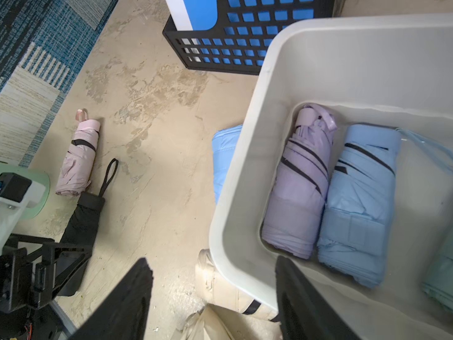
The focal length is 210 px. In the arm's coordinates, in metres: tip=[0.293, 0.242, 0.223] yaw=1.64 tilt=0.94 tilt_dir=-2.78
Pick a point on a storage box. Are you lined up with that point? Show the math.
Storage box: pixel (419, 73)
Going straight down, the gripper lands at: (247, 264)
Error right in the image ≈ 0.159 m
Error up in the image ≈ 0.146 m
Image right, in the arm's axes = (cos(yaw), sin(yaw)) = (cos(1.64), sin(1.64)) = (-0.069, 0.998)
Image up, in the arm's axes = (-sin(yaw), cos(yaw)) = (-0.998, -0.069)
Move = error right × image right + error up × image up = 0.159 × (-0.069, 0.998) + 0.146 × (-0.998, -0.069) = (-0.157, 0.149) m
New position = tip + move = (0.293, 0.242) + (-0.157, 0.149) = (0.136, 0.391) m
Distance to move = √((-0.157)² + 0.149²) = 0.216 m
Lined up (within 0.02 m)? 0.216 ≥ 0.02, so no
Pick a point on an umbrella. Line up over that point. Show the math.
Umbrella: pixel (297, 197)
Going straight down, the gripper lands at: (247, 264)
Error right in the image ≈ 0.042 m
Error up in the image ≈ 0.059 m
Image right, in the arm's axes = (cos(yaw), sin(yaw)) = (cos(1.64), sin(1.64)) = (-0.069, 0.998)
Image up, in the arm's axes = (-sin(yaw), cos(yaw)) = (-0.998, -0.069)
Move = error right × image right + error up × image up = 0.042 × (-0.069, 0.998) + 0.059 × (-0.998, -0.069) = (-0.062, 0.038) m
New position = tip + move = (0.293, 0.242) + (-0.062, 0.038) = (0.231, 0.280) m
Distance to move = √((-0.062)² + 0.038²) = 0.073 m
Already lined up (within 0.02 m)? 0.073 ≥ 0.02, so no
